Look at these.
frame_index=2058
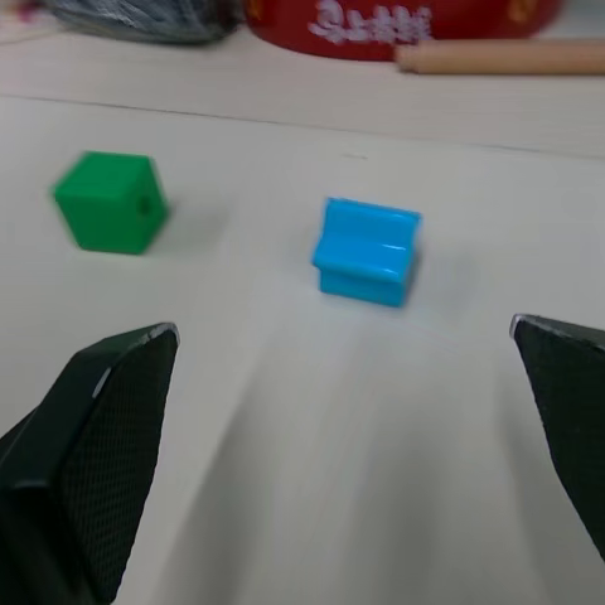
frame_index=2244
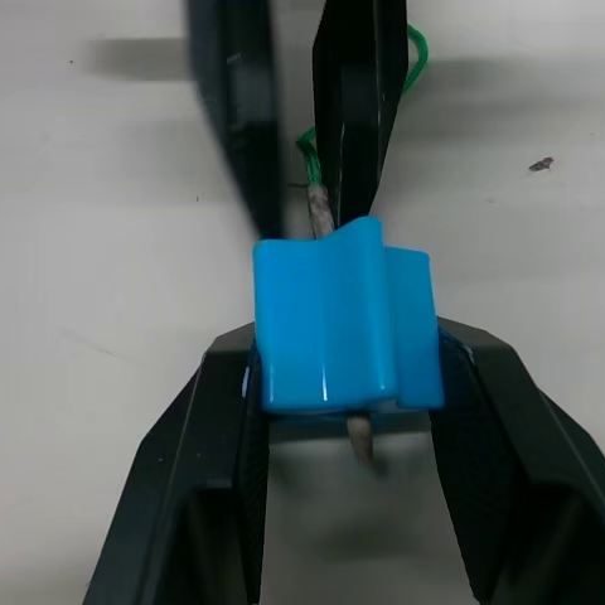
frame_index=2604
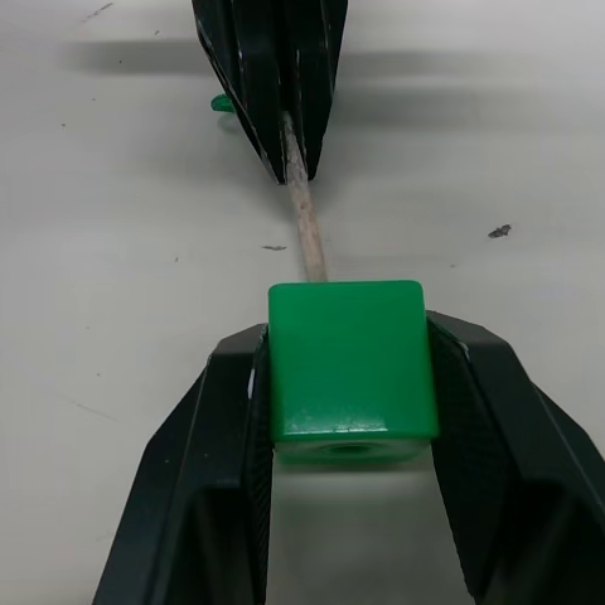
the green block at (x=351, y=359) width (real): 2.7 cm
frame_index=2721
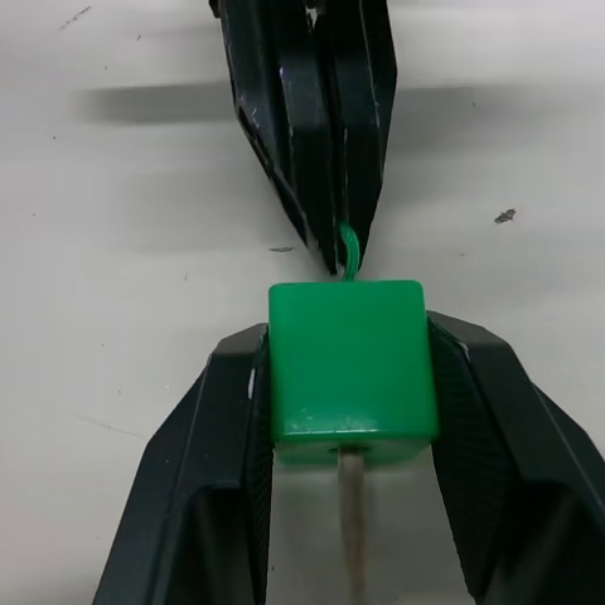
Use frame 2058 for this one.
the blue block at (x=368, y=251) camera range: 16.2 cm
